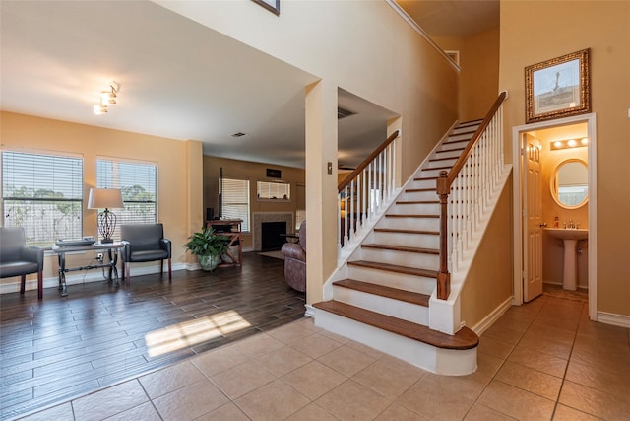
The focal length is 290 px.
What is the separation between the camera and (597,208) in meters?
3.01

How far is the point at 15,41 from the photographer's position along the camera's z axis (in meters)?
2.23

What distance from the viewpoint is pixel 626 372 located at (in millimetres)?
2006

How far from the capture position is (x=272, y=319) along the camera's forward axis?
3.00 meters

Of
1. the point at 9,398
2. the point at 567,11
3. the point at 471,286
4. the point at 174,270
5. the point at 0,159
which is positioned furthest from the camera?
the point at 174,270

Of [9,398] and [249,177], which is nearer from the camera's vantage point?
[9,398]

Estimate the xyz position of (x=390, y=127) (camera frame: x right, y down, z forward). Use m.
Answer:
(1.10, -1.21, 4.18)

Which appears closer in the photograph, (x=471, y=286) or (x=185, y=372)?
(x=185, y=372)

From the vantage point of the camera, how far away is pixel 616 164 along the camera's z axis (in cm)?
292

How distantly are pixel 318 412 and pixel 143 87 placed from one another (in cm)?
346

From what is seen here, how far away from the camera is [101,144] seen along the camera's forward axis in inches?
185

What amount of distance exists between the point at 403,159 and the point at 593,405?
3088 mm

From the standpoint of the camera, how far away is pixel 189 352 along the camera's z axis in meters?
2.32

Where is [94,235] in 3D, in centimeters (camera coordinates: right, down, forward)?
(-361, 40, 469)

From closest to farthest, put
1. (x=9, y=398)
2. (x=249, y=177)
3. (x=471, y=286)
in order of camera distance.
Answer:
(x=9, y=398) < (x=471, y=286) < (x=249, y=177)

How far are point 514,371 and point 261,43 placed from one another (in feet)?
10.5

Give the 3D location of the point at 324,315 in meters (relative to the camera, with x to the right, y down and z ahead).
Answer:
(0.09, 1.02, 2.77)

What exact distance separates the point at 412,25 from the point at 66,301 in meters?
6.09

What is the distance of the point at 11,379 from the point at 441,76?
641 cm

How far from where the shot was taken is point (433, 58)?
4875mm

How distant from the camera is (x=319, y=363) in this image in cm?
215

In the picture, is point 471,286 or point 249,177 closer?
point 471,286

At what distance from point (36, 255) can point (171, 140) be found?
2750mm
